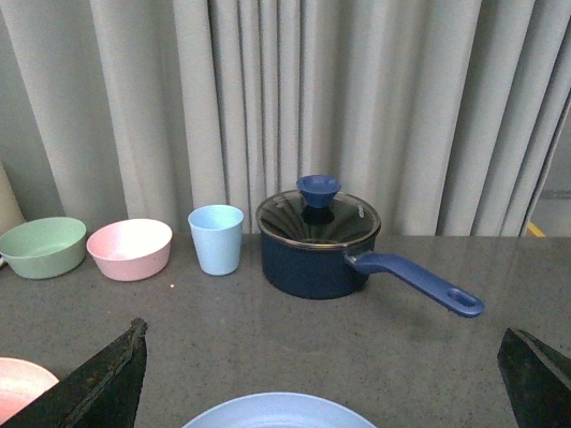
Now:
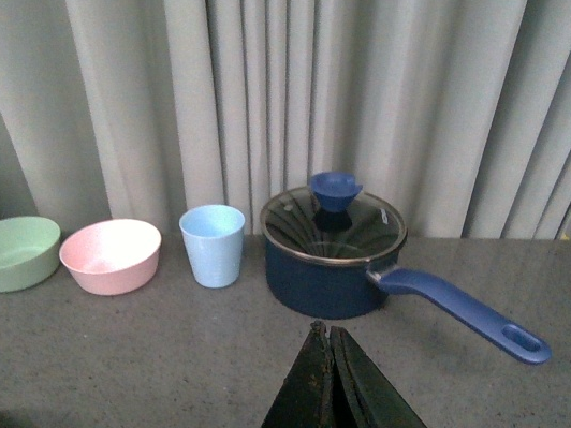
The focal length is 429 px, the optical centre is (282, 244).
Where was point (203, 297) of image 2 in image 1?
[207, 283]
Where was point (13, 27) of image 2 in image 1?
[52, 58]
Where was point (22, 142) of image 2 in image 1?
[54, 153]
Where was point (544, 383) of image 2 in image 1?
[494, 347]
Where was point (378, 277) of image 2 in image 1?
[353, 259]
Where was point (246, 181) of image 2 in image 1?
[245, 186]
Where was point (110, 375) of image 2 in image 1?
hidden
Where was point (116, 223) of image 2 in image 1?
[133, 222]
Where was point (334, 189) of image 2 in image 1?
[318, 188]
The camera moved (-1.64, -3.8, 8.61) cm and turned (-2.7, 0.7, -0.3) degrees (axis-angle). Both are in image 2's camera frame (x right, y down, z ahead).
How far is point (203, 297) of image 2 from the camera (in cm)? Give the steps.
Same point in image 1: (207, 283)
Lens distortion: small
With the camera's turn undone = (207, 283) rotated by (2.7, -0.7, 0.3) degrees = (202, 262)
Shift in y = 262 - 297 = -35 px
Pixels from centre = 262 - 244 = 18 px
Depth = (focal length * move down - pixels from centre * move ahead) / shift = (429 * (-3.8) - 18 * 8.61) / (-35) = (-1630.2 - 154.98) / (-35) = -1785.18 / (-35) = 51.0 cm
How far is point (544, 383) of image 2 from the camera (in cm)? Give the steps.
Same point in image 1: (494, 347)
Lens distortion: small
With the camera's turn undone = (494, 347) rotated by (2.7, -0.7, 0.3) degrees = (485, 326)
Shift in x = 485 - 544 = -59 px
Pixels from centre = 485 - 282 = 203 px
Depth = (focal length * move right - pixels from centre * move ahead) / shift = (429 * (-1.64) - 203 * 8.61) / (-59) = (-703.56 - 1747.83) / (-59) = -2451.39 / (-59) = 41.5 cm
